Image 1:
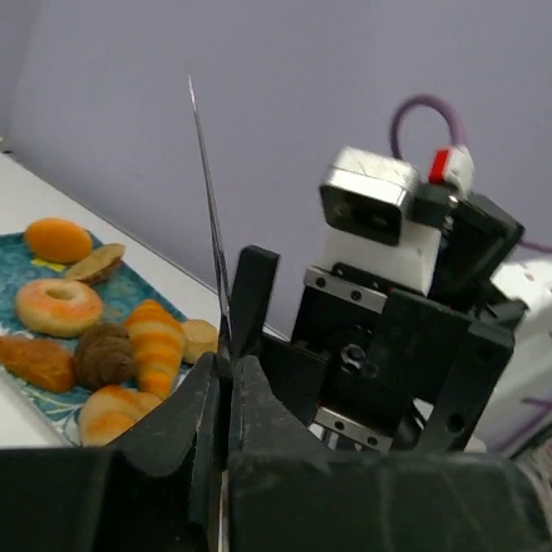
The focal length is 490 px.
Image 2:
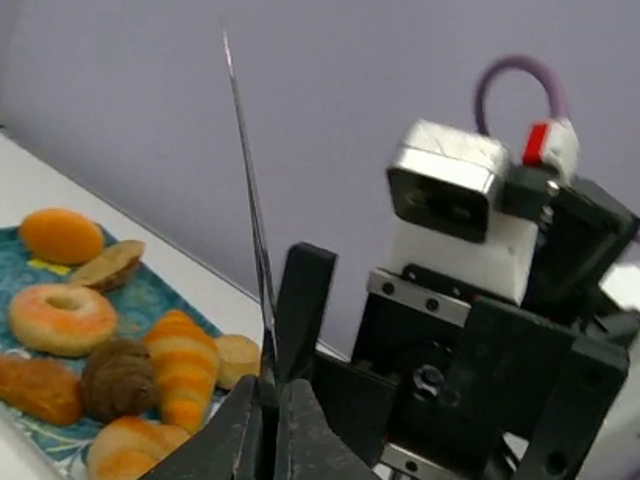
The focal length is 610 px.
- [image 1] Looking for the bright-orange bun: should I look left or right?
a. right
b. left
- b.
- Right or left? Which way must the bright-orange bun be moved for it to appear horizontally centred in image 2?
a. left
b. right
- b.
